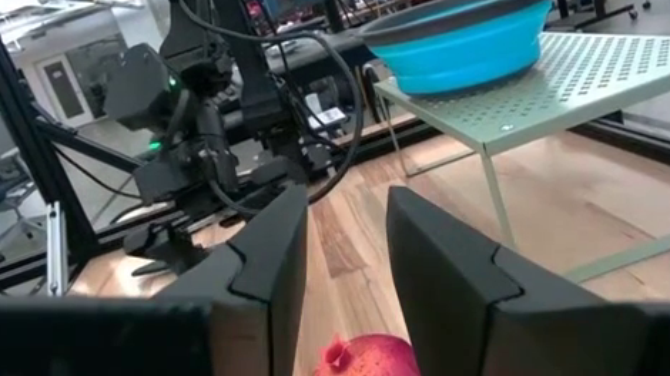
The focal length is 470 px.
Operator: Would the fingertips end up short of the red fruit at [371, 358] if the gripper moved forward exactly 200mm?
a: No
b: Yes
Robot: a: No
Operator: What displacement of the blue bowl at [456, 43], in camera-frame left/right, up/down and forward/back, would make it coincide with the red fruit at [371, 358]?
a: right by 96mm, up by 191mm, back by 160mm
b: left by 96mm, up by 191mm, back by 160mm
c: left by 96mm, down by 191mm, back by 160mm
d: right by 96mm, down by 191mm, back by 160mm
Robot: c: left by 96mm, down by 191mm, back by 160mm
